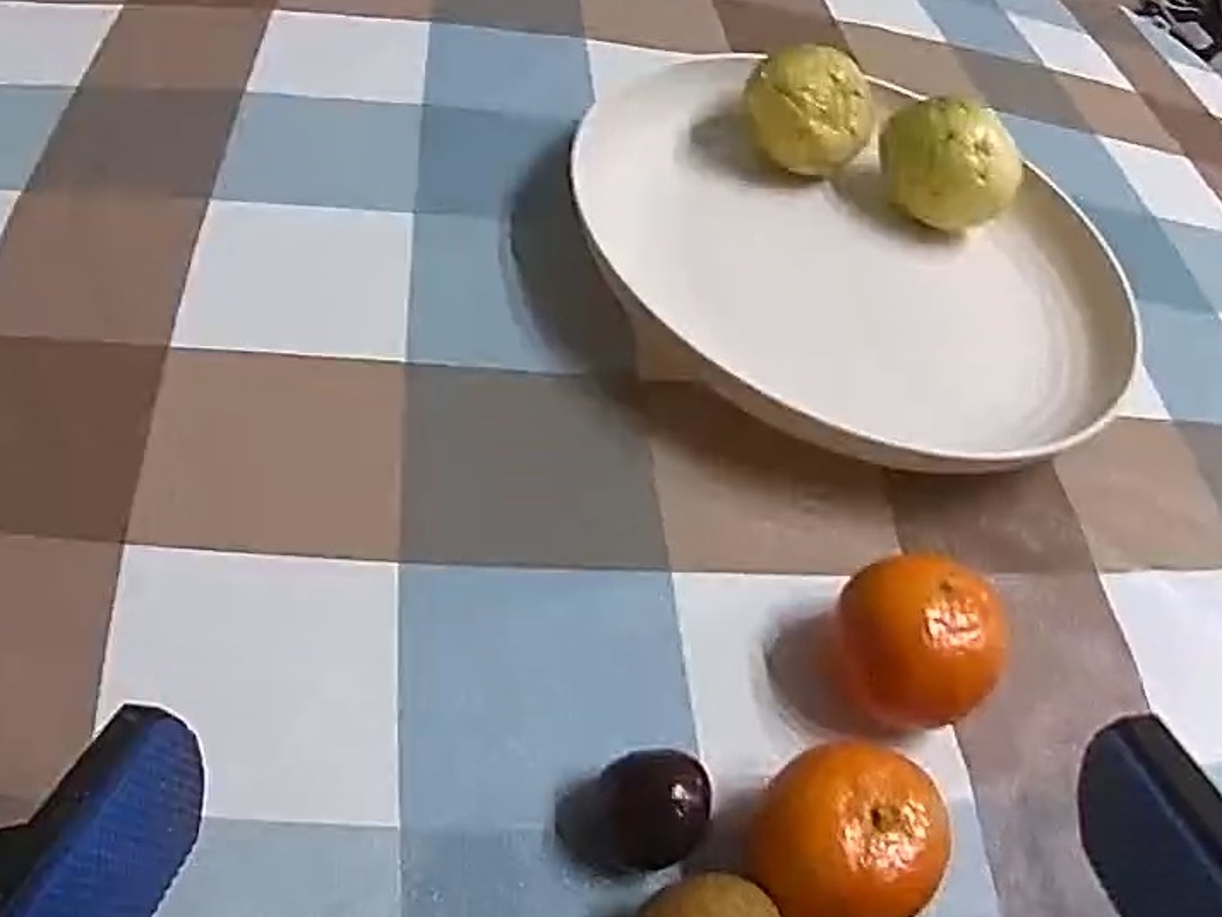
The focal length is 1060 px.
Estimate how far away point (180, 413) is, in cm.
25.4
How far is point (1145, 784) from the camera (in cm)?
9.3
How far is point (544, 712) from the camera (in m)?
0.22
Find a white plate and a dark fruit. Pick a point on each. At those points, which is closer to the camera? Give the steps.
White plate: pixel (888, 340), depth ≈ 33.1 cm
Dark fruit: pixel (650, 796), depth ≈ 19.6 cm
Comparison: 19.6 < 33.1
Closer to the camera: dark fruit
